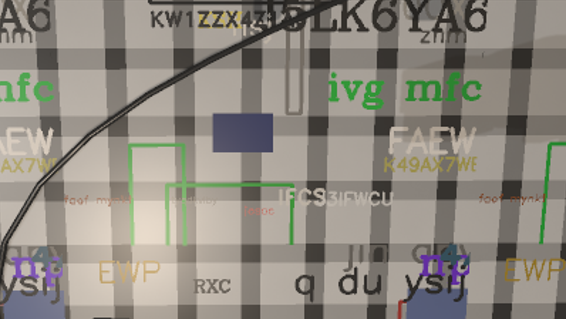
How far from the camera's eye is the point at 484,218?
0.305 meters

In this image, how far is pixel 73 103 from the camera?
0.896ft

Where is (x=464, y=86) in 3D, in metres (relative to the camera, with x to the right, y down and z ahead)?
(0.088, -0.036, 0.289)

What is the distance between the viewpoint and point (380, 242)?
0.992 ft

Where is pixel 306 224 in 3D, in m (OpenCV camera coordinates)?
(0.012, 0.033, 0.297)

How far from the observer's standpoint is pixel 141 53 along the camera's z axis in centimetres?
27.1

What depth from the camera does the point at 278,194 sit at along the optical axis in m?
0.292

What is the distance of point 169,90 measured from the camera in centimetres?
27.6

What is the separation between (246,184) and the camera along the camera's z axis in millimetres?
289

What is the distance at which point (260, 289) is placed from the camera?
302 mm

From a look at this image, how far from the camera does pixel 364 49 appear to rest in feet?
0.922

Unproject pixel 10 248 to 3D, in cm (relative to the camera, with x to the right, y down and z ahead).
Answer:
(-13.7, 4.5, 28.5)
